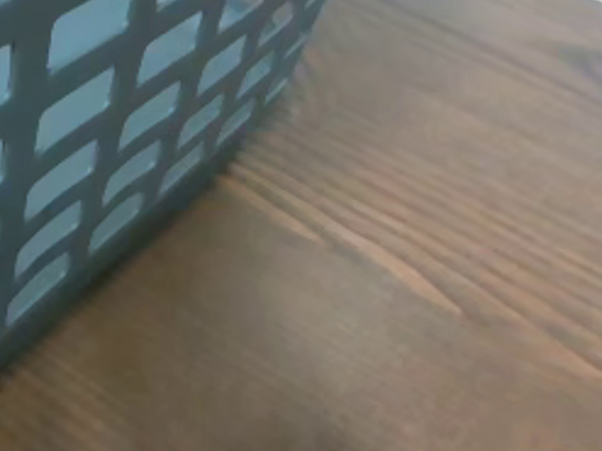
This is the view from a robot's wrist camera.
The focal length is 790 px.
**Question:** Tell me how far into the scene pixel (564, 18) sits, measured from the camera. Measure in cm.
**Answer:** Its depth is about 54.3cm.

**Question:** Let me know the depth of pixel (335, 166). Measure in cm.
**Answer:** Maybe 37.3cm.

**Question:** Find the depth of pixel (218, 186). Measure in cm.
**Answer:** Depth: 34.3cm.

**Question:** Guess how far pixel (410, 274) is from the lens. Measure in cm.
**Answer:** Maybe 33.6cm.

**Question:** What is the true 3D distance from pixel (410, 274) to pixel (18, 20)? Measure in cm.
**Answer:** roughly 23.3cm

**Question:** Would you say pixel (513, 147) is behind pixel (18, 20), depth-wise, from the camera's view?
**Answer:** yes

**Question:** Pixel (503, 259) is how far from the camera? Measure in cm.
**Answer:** Roughly 35.8cm.

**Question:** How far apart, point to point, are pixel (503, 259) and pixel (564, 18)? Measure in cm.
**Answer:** About 25.1cm apart.

